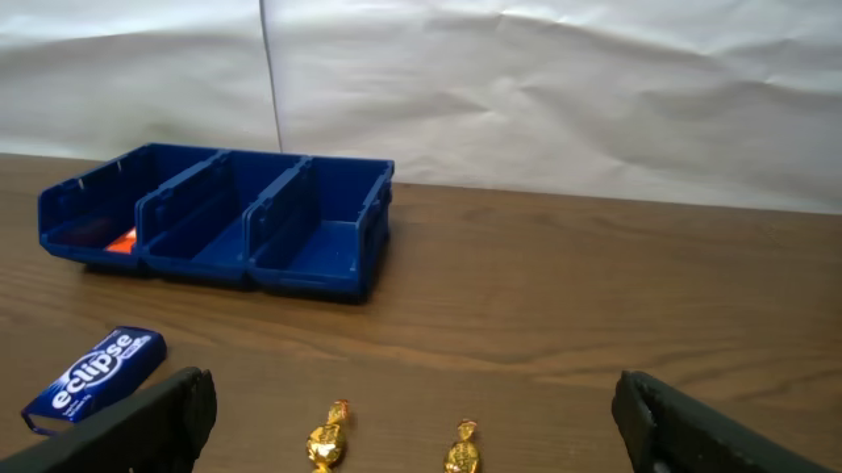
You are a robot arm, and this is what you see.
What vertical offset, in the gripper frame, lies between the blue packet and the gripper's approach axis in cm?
You need 13.5 cm down.
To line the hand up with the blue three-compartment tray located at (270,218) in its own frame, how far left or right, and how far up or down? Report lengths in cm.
Go 14.0 cm left and 9.3 cm down.
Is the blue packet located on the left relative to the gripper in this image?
yes
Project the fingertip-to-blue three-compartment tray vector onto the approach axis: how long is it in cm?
The blue three-compartment tray is 27.6 cm ahead.
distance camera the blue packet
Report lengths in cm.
28.0 cm or so.
